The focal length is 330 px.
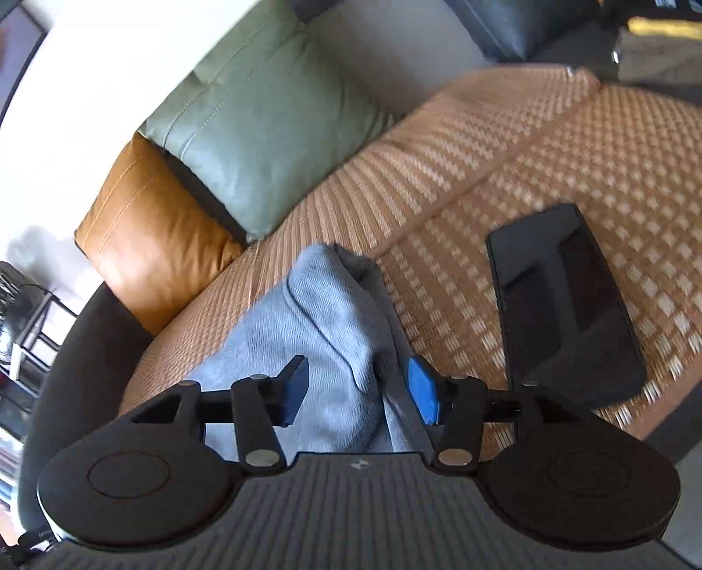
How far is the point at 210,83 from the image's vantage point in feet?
1.597

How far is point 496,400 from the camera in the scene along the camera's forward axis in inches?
3.33

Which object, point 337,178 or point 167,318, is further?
point 167,318

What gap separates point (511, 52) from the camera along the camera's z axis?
18.12 inches

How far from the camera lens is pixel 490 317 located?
19.9cm

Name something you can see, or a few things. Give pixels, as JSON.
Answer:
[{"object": "mat", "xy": [571, 145]}, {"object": "black tablet-like slab", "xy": [566, 303]}]

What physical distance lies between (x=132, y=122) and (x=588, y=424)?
0.991 metres

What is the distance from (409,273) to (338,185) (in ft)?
1.022

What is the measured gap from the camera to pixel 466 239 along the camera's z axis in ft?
0.843

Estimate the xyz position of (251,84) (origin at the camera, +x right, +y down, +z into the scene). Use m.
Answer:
(-0.199, -0.386, 0.481)

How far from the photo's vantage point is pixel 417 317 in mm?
238

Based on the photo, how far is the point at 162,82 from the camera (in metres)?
0.575

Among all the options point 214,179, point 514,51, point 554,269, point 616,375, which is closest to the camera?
point 616,375

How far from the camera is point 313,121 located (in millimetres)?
521

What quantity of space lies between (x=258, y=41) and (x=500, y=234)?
54.5cm

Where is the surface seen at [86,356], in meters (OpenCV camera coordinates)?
(-0.758, 0.161, 0.666)

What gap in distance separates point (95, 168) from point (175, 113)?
408 mm

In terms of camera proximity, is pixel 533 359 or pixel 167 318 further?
pixel 167 318
